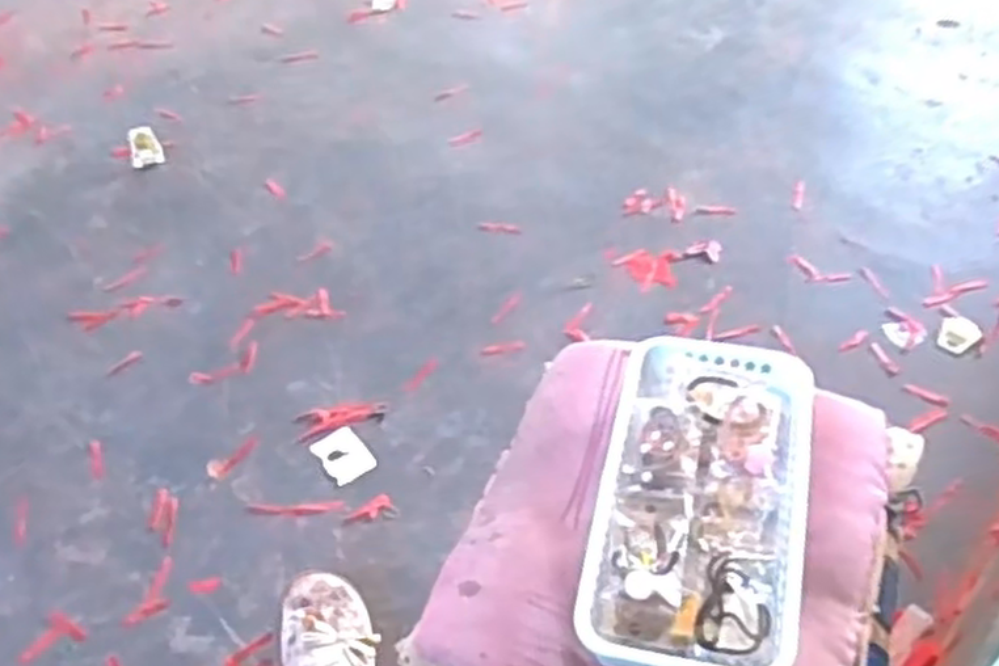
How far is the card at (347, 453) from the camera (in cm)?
106.3
